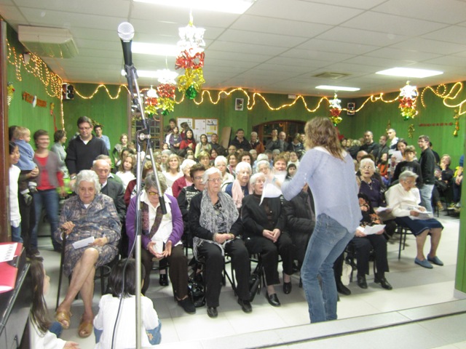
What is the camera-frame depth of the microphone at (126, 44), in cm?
144.2
